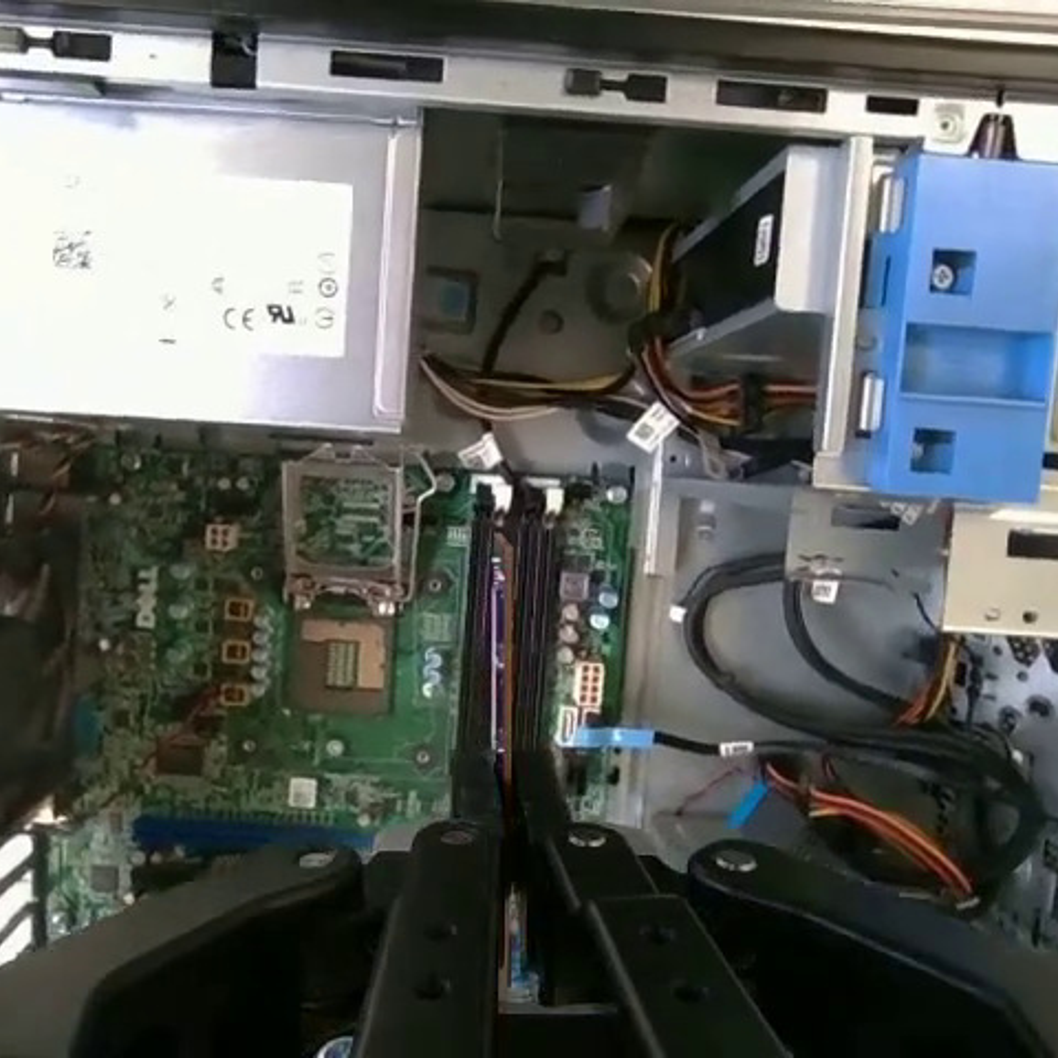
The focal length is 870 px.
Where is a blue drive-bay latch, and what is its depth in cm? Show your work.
Position in the image: (962, 292)
Edges: (942, 497), (977, 159)
Size in pixels = sqrt((977 - 942)^2 + (497 - 159)^2) = 340 px
Real size: about 8.1 cm
Depth = focal length * real size / size in pixels = 870 * 8.1 / 340 = 20.7 cm
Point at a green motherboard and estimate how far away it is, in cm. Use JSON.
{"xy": [261, 704], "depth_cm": 37.4}
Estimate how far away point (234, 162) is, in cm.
21.6
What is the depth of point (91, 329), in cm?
21.9
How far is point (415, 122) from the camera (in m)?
0.216
